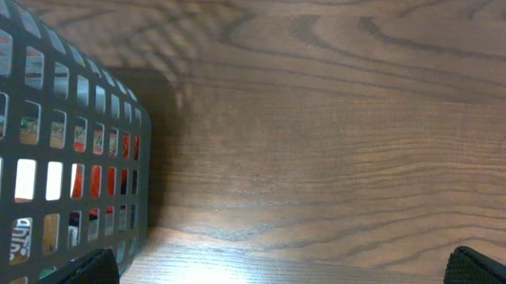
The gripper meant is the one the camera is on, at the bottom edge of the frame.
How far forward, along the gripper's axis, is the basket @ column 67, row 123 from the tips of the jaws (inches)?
Roughly 5.5 in.
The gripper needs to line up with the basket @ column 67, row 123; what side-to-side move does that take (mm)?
156 mm left, more or less.
